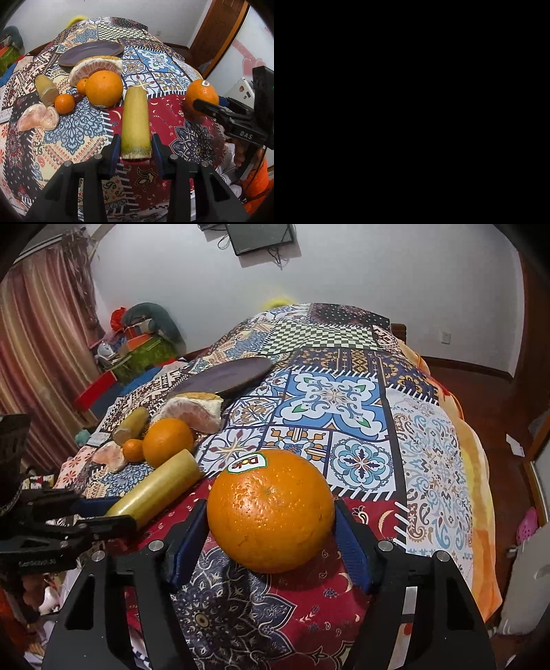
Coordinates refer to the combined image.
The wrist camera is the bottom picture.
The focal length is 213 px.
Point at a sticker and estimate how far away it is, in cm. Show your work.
Position in the image: (248, 463)
Endpoints: (227, 467), (265, 459)
Size in the image = √((265 - 227)² + (467 - 459)²) = 39 px
Actual size ≈ 2.0 cm
Depth = focal length × actual size / size in the image = 213 × 2.0 / 39 = 10.9 cm
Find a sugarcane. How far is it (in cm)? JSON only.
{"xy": [158, 488], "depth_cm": 16.9}
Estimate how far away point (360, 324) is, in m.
0.481
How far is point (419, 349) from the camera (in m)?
1.161
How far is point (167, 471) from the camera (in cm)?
18.0
